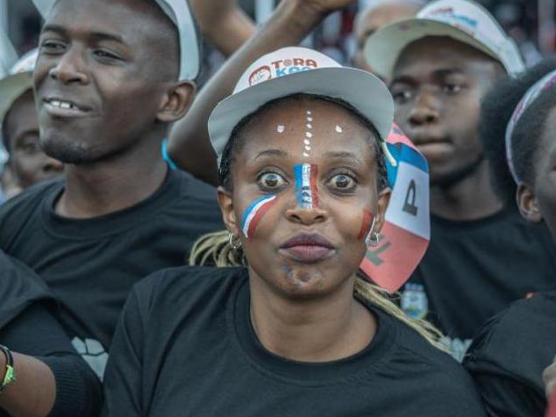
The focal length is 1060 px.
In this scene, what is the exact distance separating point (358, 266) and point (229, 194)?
34 cm

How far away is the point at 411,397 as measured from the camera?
7.16ft

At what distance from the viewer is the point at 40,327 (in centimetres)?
250

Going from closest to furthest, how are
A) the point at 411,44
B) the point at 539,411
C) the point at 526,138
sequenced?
the point at 539,411
the point at 526,138
the point at 411,44

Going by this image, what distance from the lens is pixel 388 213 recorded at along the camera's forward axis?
2.89 meters

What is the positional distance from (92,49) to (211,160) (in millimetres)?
553

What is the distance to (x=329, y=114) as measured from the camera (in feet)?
7.73

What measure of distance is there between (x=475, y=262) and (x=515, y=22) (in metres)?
23.6

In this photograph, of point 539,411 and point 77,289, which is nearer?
point 539,411

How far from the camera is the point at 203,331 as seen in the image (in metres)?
2.35

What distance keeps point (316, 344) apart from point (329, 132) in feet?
1.51

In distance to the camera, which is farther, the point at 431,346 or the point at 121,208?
the point at 121,208

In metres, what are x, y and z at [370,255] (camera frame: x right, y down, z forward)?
(0.25, 0.12, 2.82)

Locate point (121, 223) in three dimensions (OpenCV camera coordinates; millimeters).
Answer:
(-440, 42, 2988)

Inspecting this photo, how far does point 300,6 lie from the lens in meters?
2.98

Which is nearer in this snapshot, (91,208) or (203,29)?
(91,208)

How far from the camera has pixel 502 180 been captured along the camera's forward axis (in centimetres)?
305

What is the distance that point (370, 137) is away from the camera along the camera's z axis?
7.86 feet

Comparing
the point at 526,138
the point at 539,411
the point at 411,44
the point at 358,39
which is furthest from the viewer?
the point at 358,39

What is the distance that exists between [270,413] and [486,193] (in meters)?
1.60

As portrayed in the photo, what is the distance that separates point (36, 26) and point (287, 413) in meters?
29.6

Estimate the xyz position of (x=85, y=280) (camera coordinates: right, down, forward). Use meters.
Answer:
(-0.52, 0.19, 2.86)

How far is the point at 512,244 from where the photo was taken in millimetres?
3312
